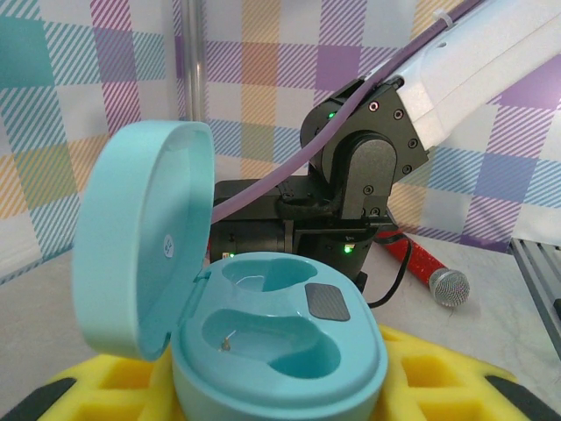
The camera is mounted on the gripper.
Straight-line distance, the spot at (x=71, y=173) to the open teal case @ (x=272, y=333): 62.5 cm.
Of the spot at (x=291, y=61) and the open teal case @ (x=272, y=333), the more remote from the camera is the spot at (x=291, y=61).
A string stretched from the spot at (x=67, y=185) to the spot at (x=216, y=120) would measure 38.9 cm.
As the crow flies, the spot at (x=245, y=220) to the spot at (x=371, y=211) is 8.6 cm.
